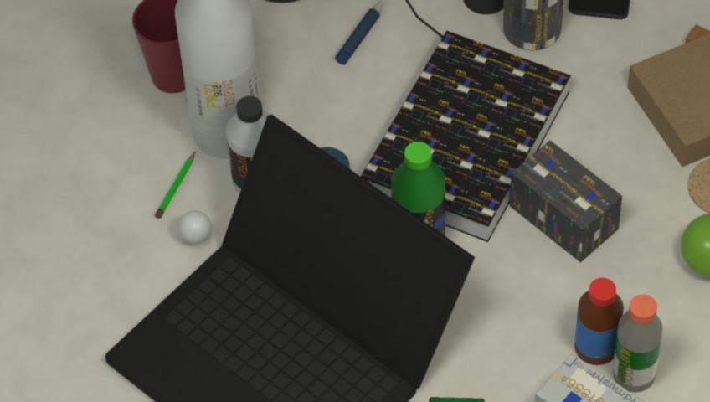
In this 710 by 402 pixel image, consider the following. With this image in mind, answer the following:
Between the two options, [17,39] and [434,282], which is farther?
[17,39]

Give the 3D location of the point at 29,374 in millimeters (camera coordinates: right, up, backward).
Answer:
(-374, -200, -2685)

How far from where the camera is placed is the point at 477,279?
274.1cm

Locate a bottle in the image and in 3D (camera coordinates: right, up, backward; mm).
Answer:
(638, 345), at (311, -159, -2565)

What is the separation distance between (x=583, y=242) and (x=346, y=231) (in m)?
0.284

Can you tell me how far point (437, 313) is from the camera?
102.35 inches

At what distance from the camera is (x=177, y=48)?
2823mm

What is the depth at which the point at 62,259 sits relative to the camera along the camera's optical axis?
2774 millimetres

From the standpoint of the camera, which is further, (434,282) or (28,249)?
(28,249)

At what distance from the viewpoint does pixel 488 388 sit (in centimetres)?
265.8

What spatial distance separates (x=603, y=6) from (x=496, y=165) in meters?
0.301

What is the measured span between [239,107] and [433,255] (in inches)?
12.05

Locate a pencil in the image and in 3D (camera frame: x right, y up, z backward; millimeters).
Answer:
[174,187], at (-218, 17, -2819)

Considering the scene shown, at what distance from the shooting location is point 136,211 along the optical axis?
281.0 centimetres

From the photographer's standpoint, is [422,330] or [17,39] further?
[17,39]

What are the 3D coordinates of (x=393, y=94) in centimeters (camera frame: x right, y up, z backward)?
(4.8, 13.3, -289.9)

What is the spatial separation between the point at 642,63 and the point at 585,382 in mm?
475

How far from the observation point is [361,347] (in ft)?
8.786

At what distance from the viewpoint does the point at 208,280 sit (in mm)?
2736
